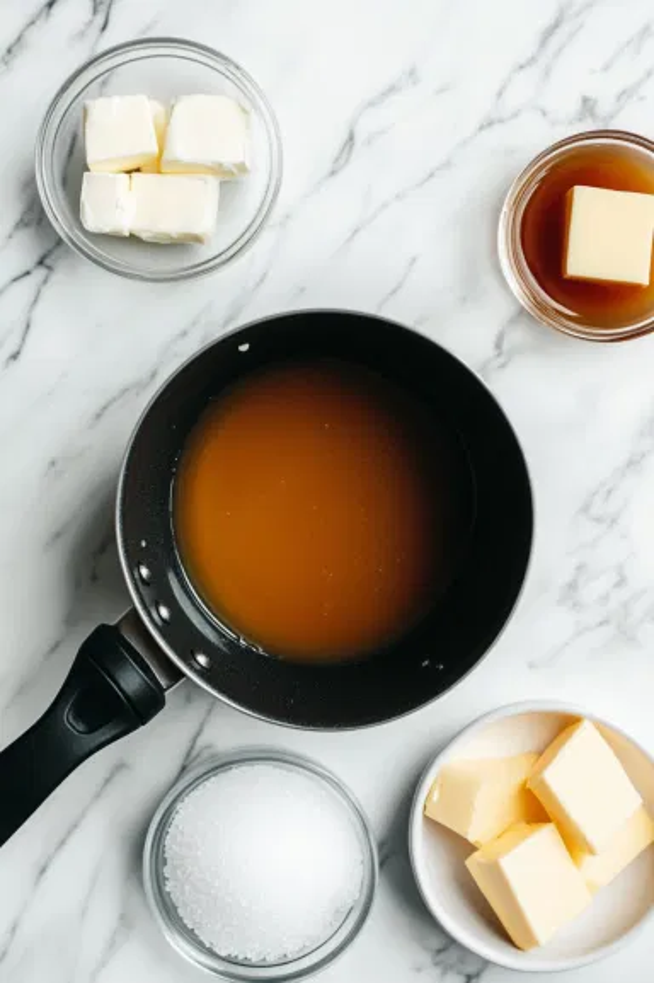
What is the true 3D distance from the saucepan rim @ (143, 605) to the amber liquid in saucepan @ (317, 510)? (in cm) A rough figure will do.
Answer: 9 cm
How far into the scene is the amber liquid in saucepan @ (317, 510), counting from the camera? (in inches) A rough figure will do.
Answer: 33 in
